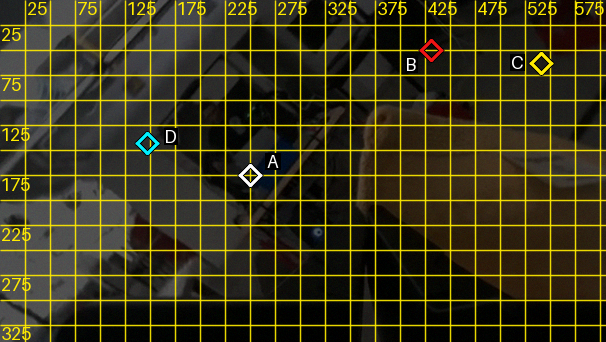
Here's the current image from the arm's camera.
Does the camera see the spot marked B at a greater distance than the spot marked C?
Yes.
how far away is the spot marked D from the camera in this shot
The depth is 4.39 metres.
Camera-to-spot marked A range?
3.39 metres.
